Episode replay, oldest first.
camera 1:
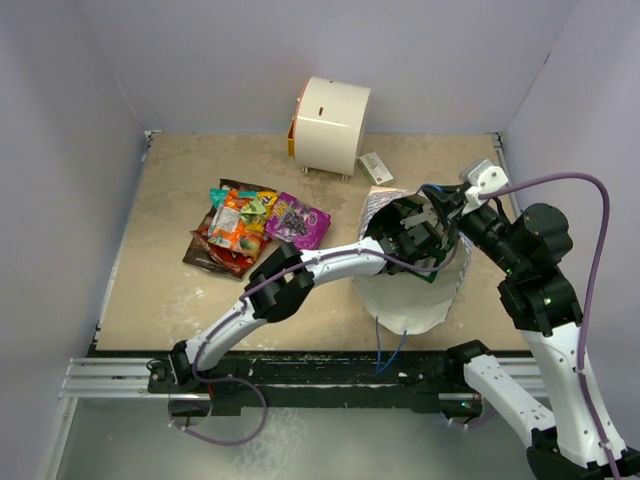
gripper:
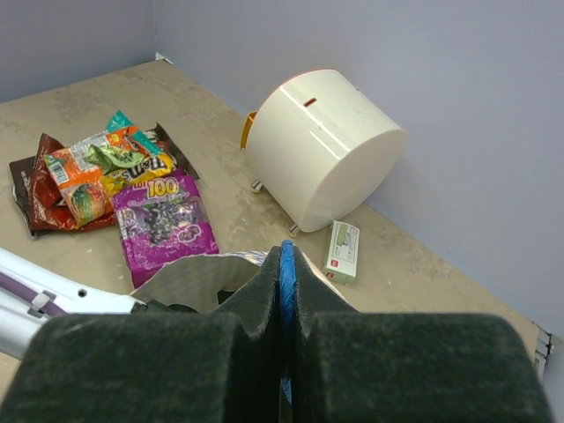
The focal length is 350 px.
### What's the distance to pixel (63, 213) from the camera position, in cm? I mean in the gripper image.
roughly 54.9 cm

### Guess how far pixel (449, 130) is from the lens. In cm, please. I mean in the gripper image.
roughly 60.9 cm

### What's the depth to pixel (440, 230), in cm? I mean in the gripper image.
roughly 71.4 cm

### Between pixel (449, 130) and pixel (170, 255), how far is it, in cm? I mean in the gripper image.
roughly 51.4 cm

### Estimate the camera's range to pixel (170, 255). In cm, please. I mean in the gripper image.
roughly 50.3 cm

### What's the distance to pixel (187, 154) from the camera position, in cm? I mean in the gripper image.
roughly 73.6 cm

